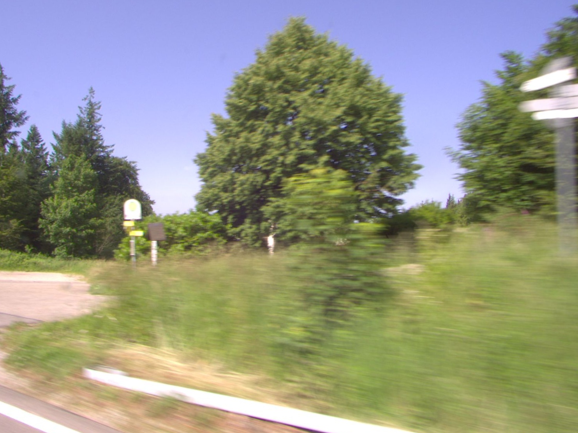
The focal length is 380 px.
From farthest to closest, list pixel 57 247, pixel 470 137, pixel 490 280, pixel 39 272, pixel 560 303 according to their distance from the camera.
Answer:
pixel 57 247 > pixel 39 272 > pixel 470 137 > pixel 490 280 > pixel 560 303

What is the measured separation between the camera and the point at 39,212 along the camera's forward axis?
51685mm

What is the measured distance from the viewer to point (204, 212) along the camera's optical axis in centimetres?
1904

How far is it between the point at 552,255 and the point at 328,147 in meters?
11.7

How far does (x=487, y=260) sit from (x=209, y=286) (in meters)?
3.61

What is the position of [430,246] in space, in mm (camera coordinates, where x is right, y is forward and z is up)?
(1825, 5134, -383)

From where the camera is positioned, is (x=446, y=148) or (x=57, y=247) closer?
(x=446, y=148)

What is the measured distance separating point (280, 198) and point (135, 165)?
205ft

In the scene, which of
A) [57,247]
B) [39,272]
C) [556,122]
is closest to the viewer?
[556,122]

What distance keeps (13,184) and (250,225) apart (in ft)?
134

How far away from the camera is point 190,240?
1669 centimetres

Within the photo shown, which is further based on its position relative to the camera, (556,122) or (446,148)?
(446,148)

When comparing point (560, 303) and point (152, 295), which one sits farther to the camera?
point (152, 295)

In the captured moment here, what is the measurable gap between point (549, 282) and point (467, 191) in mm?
11739

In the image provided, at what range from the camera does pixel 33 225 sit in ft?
165

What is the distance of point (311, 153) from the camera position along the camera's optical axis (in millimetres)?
15808

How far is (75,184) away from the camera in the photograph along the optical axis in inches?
1877

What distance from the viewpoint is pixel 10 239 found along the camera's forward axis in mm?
44057

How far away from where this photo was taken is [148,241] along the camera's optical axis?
17.4m

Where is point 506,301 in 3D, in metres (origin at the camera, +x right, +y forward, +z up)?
(2.54, 4.69, -0.97)

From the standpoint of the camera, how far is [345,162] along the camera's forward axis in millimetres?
16264

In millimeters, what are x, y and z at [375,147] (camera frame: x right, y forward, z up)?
(3729, 17138, 2897)

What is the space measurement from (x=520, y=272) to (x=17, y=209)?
59.6 meters
